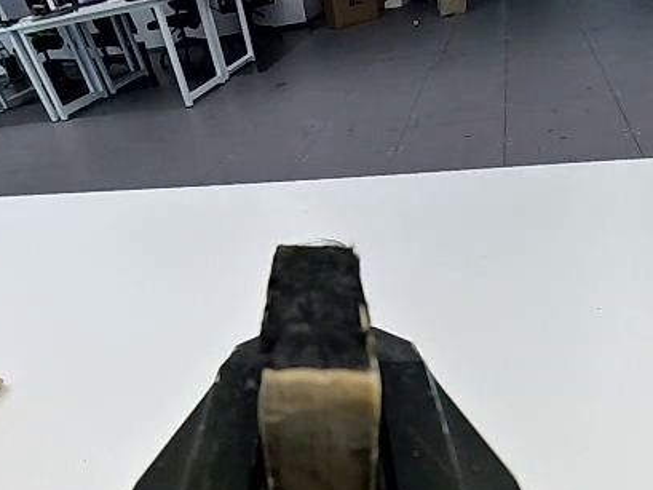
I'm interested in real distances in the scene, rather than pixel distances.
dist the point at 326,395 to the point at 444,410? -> 2.0 centimetres
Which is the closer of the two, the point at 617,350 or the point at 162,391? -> the point at 617,350
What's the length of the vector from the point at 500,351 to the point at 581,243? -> 11.1 centimetres
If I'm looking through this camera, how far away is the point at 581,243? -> 31.3 centimetres
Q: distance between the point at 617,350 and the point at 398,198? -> 21.4 centimetres
